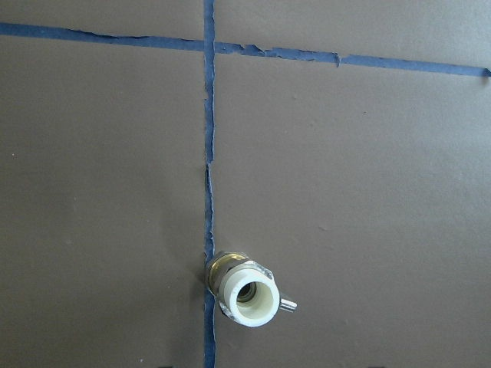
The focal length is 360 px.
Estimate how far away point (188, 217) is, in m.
0.310
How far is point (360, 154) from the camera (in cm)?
35.2
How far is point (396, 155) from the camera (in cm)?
36.1
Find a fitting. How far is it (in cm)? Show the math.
Pixel: (253, 303)
Opposite edges: (221, 309), (270, 270)
Apparent size = √((270 − 221)² + (309 − 270)²) = 63 px
True size ≈ 4.0 cm
Depth = focal length × true size / apparent size = 360 × 4.0 / 63 = 22.9 cm
